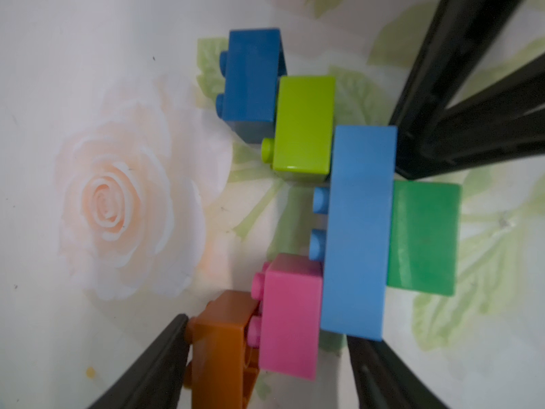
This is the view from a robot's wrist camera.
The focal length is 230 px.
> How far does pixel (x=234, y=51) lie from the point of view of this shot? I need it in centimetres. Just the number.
8.6
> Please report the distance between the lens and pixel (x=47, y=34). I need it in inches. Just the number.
5.5
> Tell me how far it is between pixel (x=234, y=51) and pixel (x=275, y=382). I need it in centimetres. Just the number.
14.0
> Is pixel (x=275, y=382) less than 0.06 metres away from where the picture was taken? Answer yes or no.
no
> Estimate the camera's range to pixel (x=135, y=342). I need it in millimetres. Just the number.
128
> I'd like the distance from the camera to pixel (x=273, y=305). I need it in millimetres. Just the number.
83
